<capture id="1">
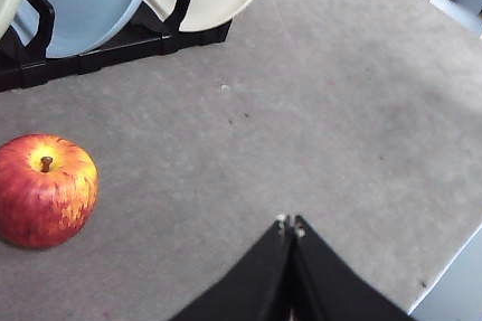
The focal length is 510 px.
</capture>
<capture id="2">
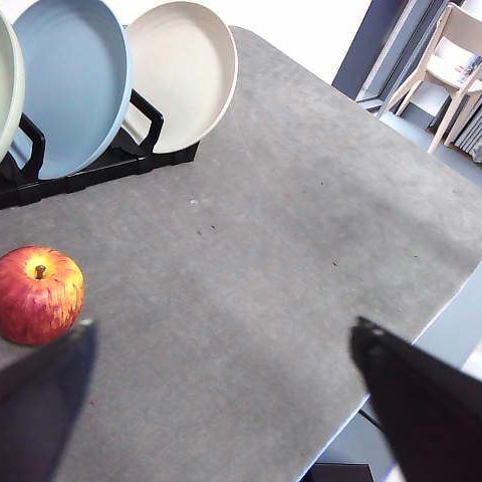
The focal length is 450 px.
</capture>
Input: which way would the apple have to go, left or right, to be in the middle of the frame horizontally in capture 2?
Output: right
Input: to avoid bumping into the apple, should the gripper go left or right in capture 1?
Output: right
